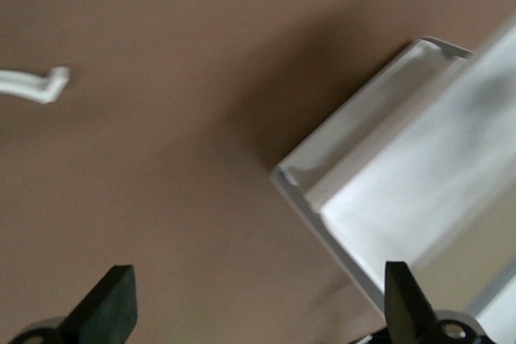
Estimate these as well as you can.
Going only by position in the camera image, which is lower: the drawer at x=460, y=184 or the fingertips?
the fingertips
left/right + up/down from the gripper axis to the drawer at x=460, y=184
190mm to the right, 39mm down
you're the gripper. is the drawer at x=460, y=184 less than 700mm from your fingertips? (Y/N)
Y
